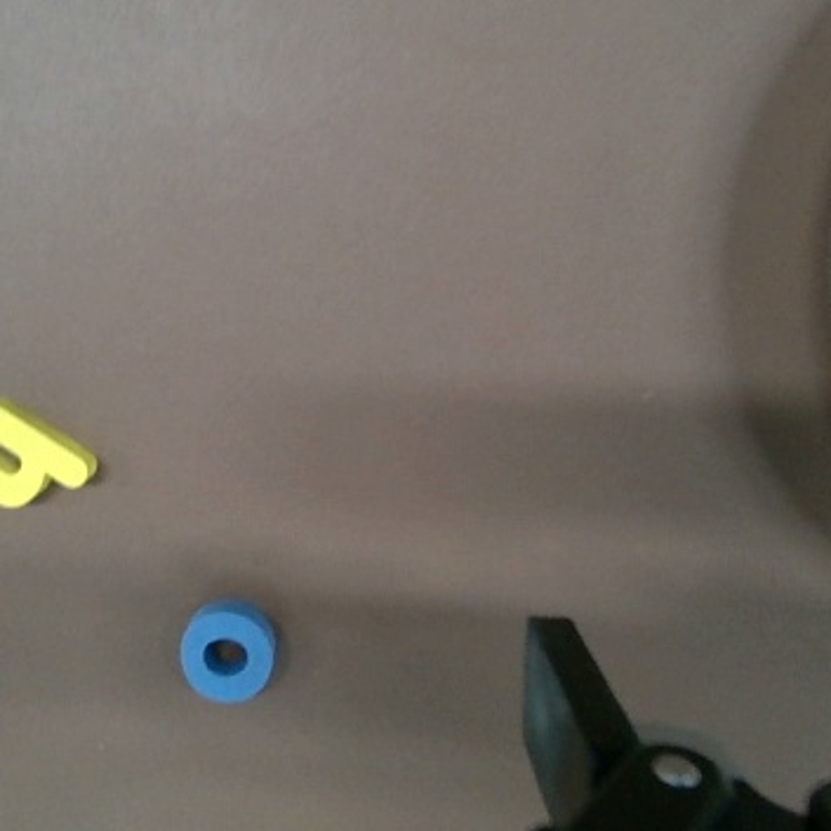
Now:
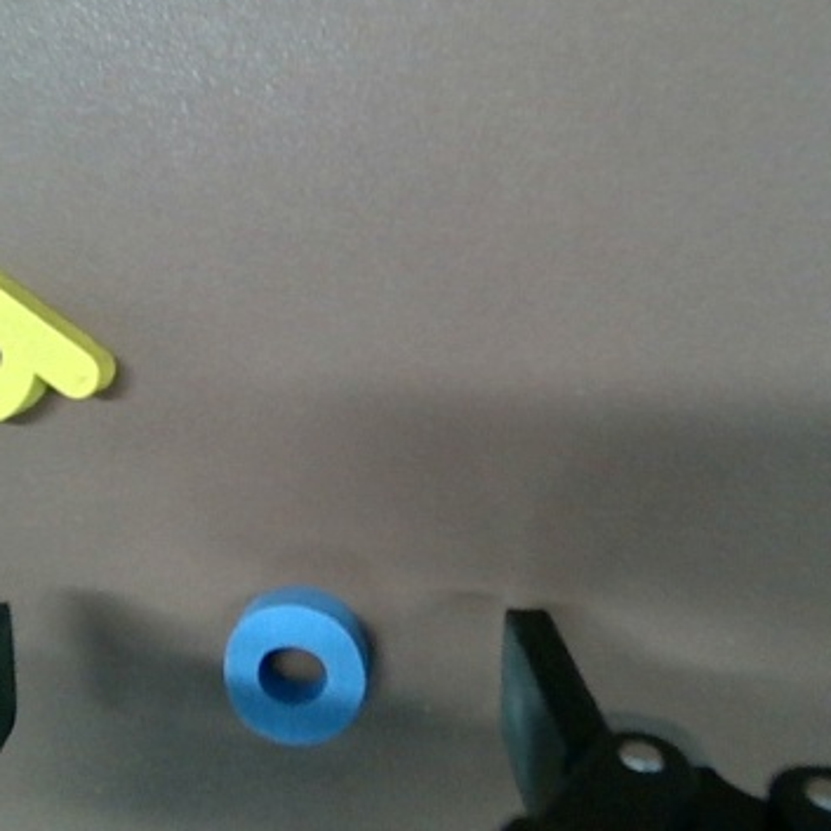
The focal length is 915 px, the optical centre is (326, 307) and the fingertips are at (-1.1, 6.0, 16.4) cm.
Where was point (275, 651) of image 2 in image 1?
[214, 642]
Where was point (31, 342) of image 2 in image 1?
[41, 452]
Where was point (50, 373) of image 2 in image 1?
[55, 471]
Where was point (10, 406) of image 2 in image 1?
[28, 494]
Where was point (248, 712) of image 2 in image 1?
[198, 682]
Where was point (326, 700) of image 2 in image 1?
[247, 673]
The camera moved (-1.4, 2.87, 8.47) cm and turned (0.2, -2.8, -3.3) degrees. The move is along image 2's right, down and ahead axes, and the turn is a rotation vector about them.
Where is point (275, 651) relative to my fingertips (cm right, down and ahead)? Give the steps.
In image 1: (214, 642)
Lens distortion: small
With the camera's turn undone = (214, 642) rotated by (-0.2, 2.8, 3.3) degrees = (240, 638)
Shift in x = 240 - 275 = -35 px
Pixels from centre = 240 - 326 = -86 px
Depth = (focal length * move right - pixels from centre * move ahead) / shift = (915 * (-1.4) - (-86) * 8.47) / (-35) = (-1281 - (-728.42)) / (-35) = -552.58 / (-35) = 15.8 cm
Right of the camera = (x - centre x) * depth / focal length = (275 - 326) * 15.8 / 915 = -0.9 cm
Down from the camera = (y - centre y) * depth / focal length = (651 - 307) * 15.8 / 915 = 5.9 cm
Offset = (right, down, depth) - fingertips = (-0.9, 5.9, 15.8) - (-1.1, 6.0, 16.4) = (0.2, -0.1, -0.6) cm
Between the fingers? yes
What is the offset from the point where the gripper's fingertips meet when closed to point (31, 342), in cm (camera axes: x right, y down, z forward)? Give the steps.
In image 1: (41, 452)
Lens distortion: small
With the camera's turn undone = (41, 452) rotated by (-0.2, 2.8, 3.3) degrees = (81, 438)
Shift in y = 438 - 342 = 96 px
Pixels from centre = 438 - 307 = 131 px
Depth = (focal length * move down - pixels from centre * move ahead) / shift = (915 * 2.87 - 131 * 8.47) / 96 = (2626.05 - 1109.57) / 96 = 1516.48 / 96 = 15.8 cm
Right of the camera = (x - centre x) * depth / focal length = (31 - 326) * 15.8 / 915 = -5.1 cm
Down from the camera = (y - centre y) * depth / focal length = (342 - 307) * 15.8 / 915 = 0.6 cm
Offset = (right, down, depth) - fingertips = (-5.1, 0.6, 15.8) - (-1.1, 6.0, 16.4) = (-4.0, -5.4, -0.6) cm
Between the fingers? no
